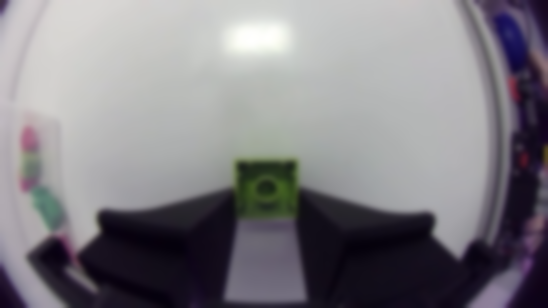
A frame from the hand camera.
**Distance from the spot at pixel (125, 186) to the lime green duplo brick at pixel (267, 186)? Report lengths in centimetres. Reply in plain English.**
About 10.8 cm, straight-line.

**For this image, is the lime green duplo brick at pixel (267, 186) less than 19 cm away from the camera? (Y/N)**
Y.

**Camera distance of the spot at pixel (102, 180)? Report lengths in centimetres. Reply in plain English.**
About 11.6 cm.

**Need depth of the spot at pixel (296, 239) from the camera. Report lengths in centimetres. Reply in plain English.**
Estimated at 11.5 cm.

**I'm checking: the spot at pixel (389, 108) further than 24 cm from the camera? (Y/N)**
N.

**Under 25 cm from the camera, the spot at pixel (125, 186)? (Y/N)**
Y.

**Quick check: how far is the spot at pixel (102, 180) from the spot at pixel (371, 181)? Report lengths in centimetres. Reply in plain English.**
I get 20.6 cm.

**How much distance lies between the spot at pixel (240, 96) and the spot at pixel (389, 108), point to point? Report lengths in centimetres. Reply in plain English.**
Just about 10.4 cm.

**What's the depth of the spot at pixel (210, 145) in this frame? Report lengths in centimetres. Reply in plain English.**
Somewhere near 11.6 cm.

